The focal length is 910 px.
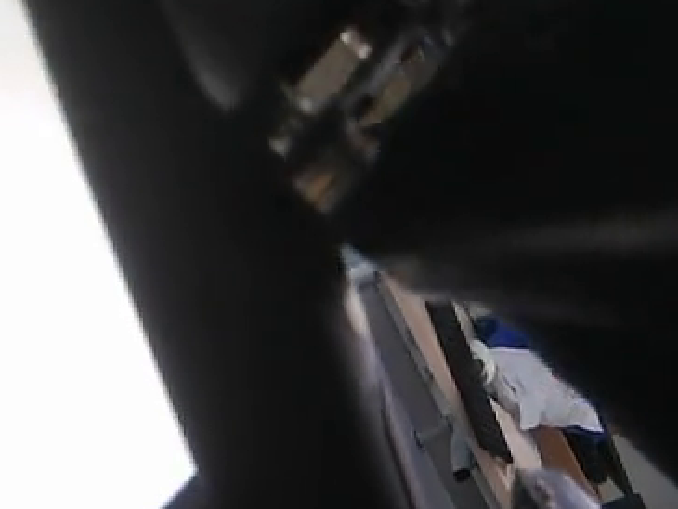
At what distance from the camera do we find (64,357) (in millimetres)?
501

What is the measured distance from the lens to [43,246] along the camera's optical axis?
0.533 meters

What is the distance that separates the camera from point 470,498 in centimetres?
156.0

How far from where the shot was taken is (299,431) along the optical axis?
8.8cm

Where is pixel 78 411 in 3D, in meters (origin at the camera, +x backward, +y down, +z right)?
(-0.491, 0.084, -0.138)

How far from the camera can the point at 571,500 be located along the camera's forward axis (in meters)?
0.103

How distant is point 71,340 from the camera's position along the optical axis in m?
0.514

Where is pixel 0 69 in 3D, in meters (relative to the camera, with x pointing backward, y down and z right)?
(-0.586, -0.114, -0.209)

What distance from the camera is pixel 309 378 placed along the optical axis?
88 mm

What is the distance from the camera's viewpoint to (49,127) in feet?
1.990

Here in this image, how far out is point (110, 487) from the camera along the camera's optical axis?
1.590ft

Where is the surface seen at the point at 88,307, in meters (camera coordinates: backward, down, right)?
(-0.546, 0.031, -0.148)
